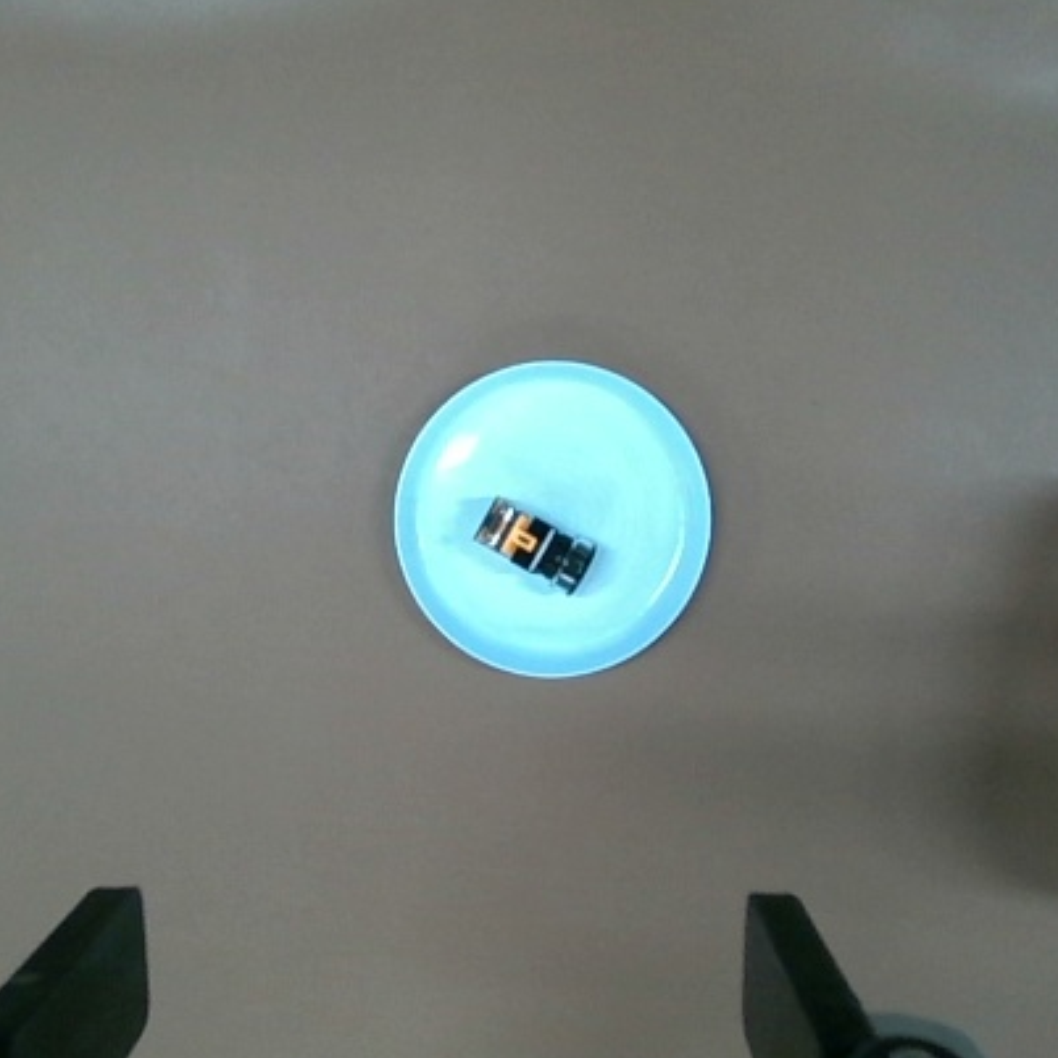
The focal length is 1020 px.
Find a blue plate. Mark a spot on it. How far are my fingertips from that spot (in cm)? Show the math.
Where the fingertips would meet: at (444, 949), depth ≈ 16.4 cm
Blue plate: at (556, 435), depth ≈ 61.0 cm
Forward = object depth - fingertip depth = 61.0 - 16.4 = 44.6 cm
Right of the fingertips ≈ 3.9 cm
Down from the fingertips ≈ -13.9 cm
Straight-line distance = √(forward² + right² + down²) = √(44.6² + 3.9² + (-13.9)²) = 46.9 cm
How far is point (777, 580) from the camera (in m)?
0.62
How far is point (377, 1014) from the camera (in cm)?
64.1
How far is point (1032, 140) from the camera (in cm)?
59.5
